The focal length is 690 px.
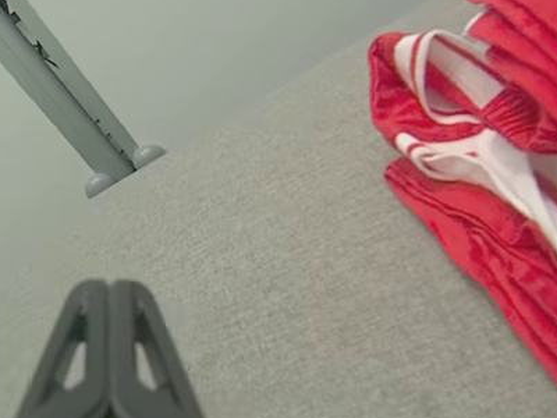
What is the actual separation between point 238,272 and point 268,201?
48 mm

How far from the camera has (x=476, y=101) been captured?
0.289m

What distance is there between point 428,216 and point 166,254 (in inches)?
5.46

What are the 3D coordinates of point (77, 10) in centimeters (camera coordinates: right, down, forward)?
(-20.2, -20.3, 68.0)

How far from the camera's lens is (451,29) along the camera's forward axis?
1.308 feet

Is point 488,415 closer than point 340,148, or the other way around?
point 488,415

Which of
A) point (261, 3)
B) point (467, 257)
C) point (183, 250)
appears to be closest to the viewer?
point (467, 257)

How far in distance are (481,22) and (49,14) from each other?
1.761ft

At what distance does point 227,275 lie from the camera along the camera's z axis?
1.037 ft

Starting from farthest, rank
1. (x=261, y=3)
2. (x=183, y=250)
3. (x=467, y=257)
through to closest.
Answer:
(x=261, y=3), (x=183, y=250), (x=467, y=257)

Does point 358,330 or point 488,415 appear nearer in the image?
point 488,415

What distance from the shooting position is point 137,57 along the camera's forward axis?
2.365 feet

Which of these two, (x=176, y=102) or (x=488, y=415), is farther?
(x=176, y=102)

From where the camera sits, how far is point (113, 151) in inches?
30.72

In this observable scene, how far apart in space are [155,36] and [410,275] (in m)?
0.517

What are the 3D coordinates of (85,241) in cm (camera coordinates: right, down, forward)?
(-12.0, 1.9, 41.6)

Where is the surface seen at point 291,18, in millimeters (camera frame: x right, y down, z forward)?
(10, -191, 724)

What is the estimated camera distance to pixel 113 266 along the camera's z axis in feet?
1.220

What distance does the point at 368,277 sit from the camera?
274mm

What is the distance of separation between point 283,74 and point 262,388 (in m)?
0.542

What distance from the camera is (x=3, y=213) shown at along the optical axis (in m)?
0.798

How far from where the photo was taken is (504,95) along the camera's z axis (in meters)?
0.257

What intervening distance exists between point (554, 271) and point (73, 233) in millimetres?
302
